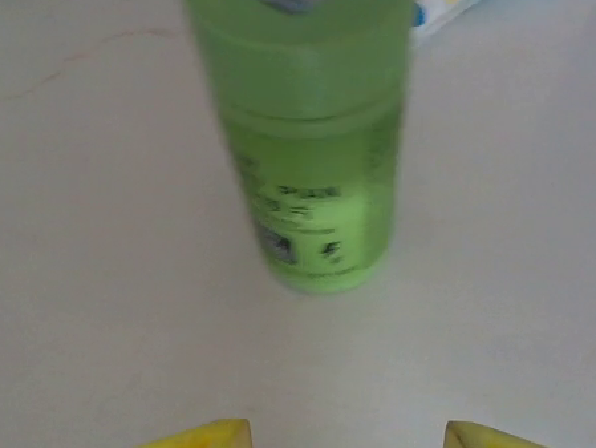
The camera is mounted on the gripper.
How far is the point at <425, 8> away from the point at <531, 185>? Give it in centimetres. About 10.0 centimetres
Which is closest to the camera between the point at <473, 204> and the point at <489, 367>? The point at <489, 367>
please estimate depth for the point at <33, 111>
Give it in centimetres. About 24.8 centimetres
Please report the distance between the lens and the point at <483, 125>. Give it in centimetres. About 21.9 centimetres
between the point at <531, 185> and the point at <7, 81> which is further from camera The point at <7, 81>
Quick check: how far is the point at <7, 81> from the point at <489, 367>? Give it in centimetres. About 24.8 centimetres
